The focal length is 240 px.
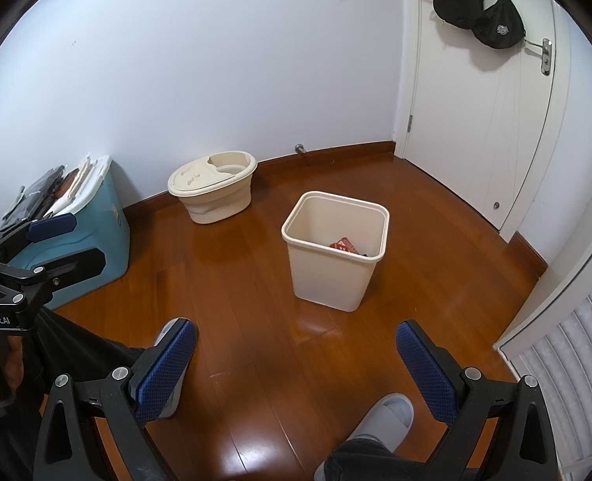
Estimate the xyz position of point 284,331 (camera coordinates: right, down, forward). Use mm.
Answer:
(-31, 253, 633)

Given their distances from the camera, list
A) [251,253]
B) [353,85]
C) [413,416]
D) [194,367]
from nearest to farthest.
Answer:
1. [413,416]
2. [194,367]
3. [251,253]
4. [353,85]

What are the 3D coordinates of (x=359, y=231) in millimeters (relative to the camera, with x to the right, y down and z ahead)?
(183, -27, 675)

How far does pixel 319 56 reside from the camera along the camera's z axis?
0.924 metres

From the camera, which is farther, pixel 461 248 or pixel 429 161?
pixel 429 161

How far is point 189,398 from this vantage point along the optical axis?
1.589 ft

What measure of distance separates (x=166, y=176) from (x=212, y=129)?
31.1cm

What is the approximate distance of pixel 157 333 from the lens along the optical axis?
61.5 centimetres

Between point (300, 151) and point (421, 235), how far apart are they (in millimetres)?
758

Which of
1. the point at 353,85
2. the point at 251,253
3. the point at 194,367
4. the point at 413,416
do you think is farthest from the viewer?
the point at 353,85

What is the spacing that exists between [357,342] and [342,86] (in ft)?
3.949

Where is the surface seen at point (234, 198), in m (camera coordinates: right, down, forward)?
(-0.247, -0.169, 0.931)

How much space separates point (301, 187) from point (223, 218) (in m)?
0.407

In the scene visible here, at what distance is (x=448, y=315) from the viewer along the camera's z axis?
64.0 cm

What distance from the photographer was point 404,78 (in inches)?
43.84

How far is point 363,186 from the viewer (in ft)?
3.821

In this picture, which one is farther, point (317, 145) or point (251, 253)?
point (317, 145)

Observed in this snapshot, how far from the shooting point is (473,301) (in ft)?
2.192

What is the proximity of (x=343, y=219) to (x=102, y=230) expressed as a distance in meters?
0.816

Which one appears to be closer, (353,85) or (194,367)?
(194,367)

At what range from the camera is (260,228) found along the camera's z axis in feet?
3.100

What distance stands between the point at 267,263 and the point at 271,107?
746 millimetres

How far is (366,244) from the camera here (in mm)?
683
